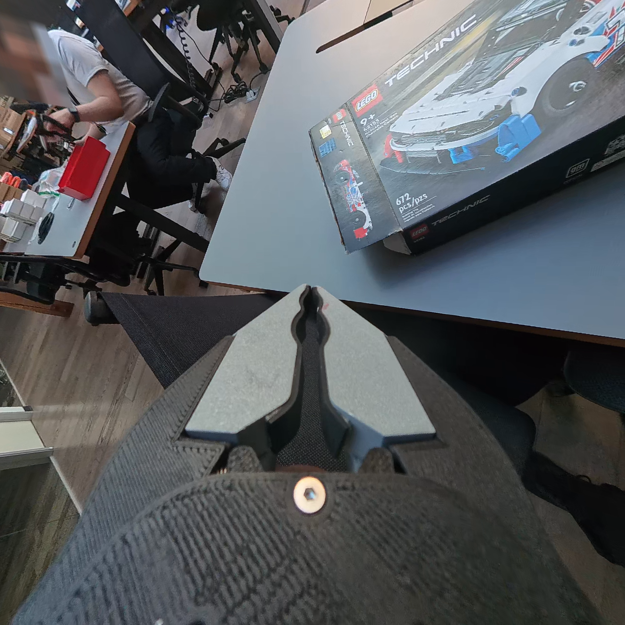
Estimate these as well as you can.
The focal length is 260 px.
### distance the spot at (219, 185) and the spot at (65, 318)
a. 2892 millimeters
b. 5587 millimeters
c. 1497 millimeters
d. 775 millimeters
a

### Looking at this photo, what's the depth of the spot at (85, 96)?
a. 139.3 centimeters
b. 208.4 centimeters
a

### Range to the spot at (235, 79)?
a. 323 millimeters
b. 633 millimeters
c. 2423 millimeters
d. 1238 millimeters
c

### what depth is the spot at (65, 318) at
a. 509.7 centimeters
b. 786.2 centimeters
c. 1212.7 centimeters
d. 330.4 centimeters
d

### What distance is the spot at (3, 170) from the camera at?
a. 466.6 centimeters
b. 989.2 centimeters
a

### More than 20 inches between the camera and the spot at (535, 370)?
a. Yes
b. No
b

